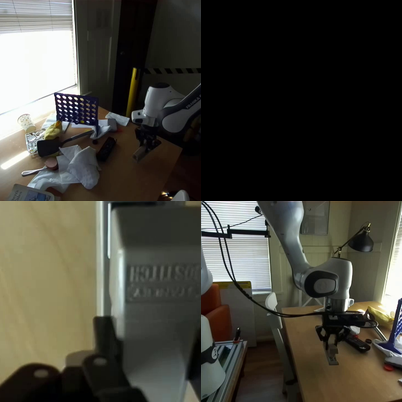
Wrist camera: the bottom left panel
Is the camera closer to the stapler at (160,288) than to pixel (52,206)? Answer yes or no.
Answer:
Yes.
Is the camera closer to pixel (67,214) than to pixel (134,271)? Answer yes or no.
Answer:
No.
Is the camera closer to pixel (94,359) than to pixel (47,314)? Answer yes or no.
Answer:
Yes.
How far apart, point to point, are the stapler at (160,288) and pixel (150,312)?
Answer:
About 1.0 cm apart.
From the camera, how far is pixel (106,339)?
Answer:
Close to 14.5 cm.
